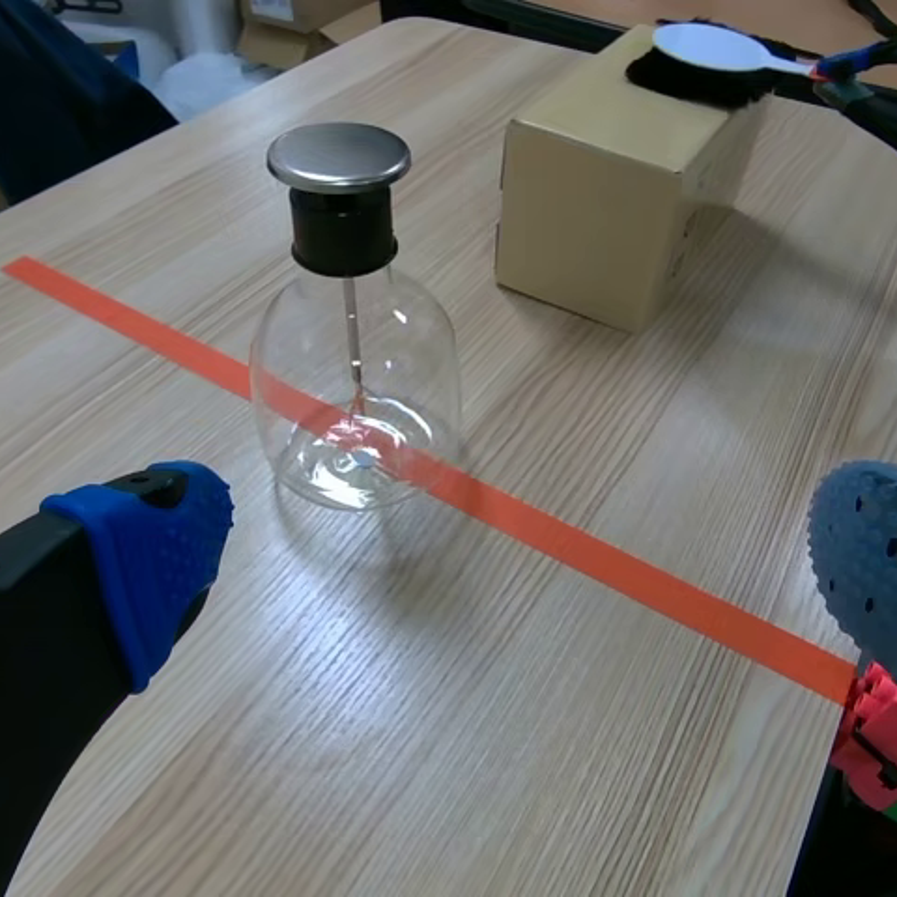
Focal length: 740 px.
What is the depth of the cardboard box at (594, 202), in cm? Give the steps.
True size ≈ 12.9 cm
Edge pixels: (533, 295), (665, 96)
Size in the image = √((665 - 533)² + (295 - 96)²) = 239 px
Distance = focal length · true size / size in the image = 740 · 12.9 / 239 = 39.9 cm
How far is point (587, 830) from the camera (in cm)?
25.5
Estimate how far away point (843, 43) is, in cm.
72.6
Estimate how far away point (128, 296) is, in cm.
44.8
